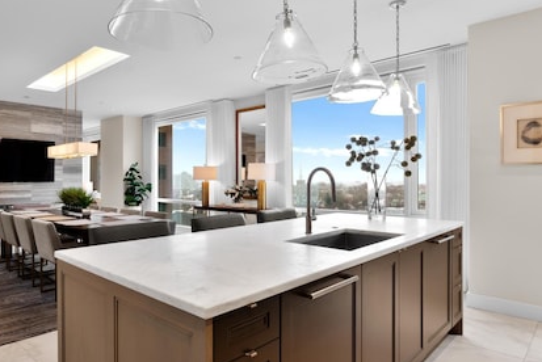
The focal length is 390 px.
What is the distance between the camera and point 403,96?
3.24m

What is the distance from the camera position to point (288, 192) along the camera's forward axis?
20.2 feet

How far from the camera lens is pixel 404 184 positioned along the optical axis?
5091 millimetres

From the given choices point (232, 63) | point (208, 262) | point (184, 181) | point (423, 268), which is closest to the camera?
point (208, 262)

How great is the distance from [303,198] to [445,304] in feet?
11.7

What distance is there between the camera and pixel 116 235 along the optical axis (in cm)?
259

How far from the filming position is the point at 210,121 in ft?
23.6

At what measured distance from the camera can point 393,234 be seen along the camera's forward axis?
252cm

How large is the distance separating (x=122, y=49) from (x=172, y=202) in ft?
15.5

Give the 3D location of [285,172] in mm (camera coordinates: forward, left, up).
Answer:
(6113, -180, 130)

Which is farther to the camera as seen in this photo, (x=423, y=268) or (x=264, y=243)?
(x=423, y=268)

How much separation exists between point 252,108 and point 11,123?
4.53 m

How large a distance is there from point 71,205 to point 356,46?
13.7 feet

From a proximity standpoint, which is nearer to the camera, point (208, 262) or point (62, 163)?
point (208, 262)

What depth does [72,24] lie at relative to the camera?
339 cm

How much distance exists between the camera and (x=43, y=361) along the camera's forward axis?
240cm

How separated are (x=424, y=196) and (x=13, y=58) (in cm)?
513

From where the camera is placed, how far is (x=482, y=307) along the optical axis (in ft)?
12.9

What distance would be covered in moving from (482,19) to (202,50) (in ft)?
8.81

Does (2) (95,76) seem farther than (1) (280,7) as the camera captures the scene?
Yes

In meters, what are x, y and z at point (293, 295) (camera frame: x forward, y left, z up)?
(1.37, -0.07, -0.40)

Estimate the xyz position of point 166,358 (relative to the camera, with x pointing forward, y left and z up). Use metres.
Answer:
(1.14, 0.33, -0.54)

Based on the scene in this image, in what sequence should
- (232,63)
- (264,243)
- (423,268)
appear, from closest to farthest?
(264,243)
(423,268)
(232,63)
